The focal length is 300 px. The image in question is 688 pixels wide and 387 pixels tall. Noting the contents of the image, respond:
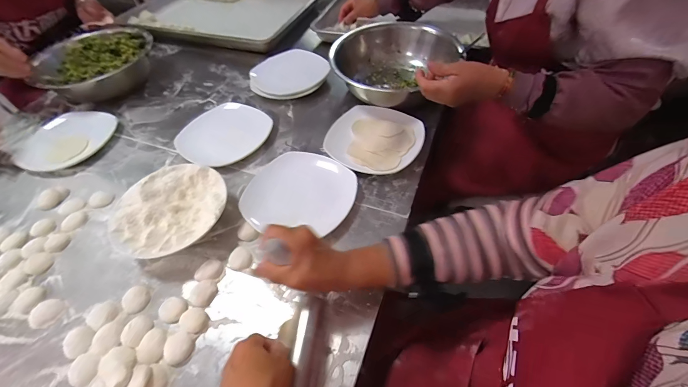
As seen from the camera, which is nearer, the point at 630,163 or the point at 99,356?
the point at 630,163

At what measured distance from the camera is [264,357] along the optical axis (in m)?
0.301

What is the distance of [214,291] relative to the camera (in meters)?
0.437

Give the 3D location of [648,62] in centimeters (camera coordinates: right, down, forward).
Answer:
(42.2, -18.2, 42.0)

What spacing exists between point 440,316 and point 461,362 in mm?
91

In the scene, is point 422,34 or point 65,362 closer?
point 65,362

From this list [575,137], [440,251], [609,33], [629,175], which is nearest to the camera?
[629,175]

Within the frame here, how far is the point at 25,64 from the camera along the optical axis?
2.218 ft

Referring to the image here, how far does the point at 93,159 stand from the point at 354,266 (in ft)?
2.044

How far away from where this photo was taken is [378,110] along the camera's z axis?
0.655 m

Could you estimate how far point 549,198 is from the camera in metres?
0.323

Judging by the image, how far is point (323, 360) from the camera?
14.75 inches

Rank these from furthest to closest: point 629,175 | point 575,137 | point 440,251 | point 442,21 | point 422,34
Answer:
1. point 442,21
2. point 422,34
3. point 575,137
4. point 440,251
5. point 629,175

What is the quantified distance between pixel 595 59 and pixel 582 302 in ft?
1.360

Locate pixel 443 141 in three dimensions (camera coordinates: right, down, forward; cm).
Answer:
(21.9, -11.5, 66.9)

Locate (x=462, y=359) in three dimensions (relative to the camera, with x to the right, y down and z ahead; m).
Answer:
(0.143, 0.201, 0.366)

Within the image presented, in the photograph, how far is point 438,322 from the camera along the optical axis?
0.447 m

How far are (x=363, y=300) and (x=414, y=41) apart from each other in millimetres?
639

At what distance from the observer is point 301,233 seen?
0.348m

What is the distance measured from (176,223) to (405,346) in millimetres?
397

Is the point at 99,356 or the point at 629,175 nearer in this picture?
the point at 629,175

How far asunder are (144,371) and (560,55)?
0.774 metres

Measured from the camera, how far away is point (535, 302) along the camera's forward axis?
289 mm
